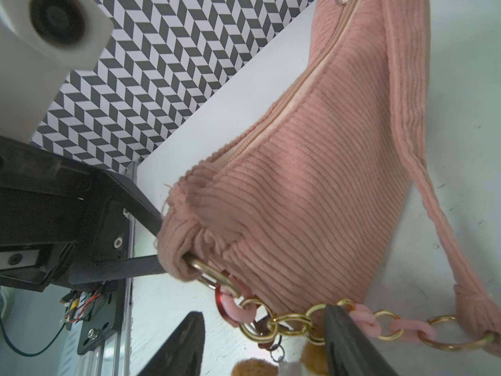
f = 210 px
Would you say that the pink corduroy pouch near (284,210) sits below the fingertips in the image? No.
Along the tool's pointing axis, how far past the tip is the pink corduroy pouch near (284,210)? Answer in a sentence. The forward offset of the pink corduroy pouch near (284,210) from the gripper's fingertips along the gripper's axis is 0.9 in.
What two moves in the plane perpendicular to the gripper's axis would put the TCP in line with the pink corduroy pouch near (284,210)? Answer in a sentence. The sideways and vertical offset from the gripper's axis to the pink corduroy pouch near (284,210) is 0.5 in right and 1.5 in up.
